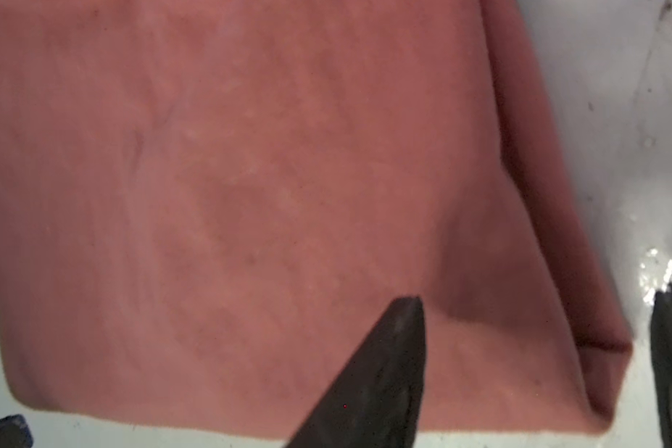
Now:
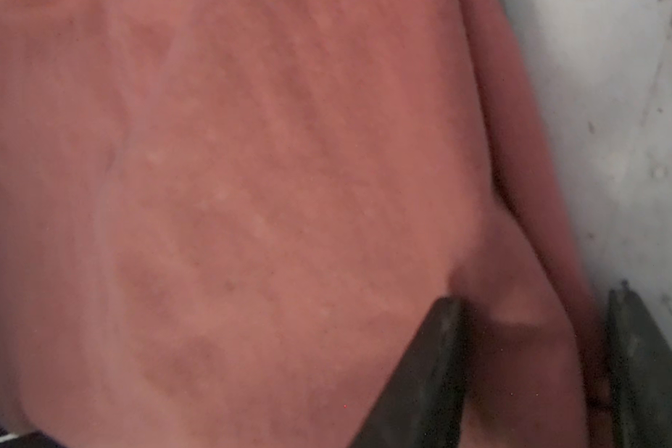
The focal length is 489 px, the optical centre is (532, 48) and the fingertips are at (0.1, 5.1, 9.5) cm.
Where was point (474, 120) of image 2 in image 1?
[487, 97]
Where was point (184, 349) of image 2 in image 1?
[207, 318]
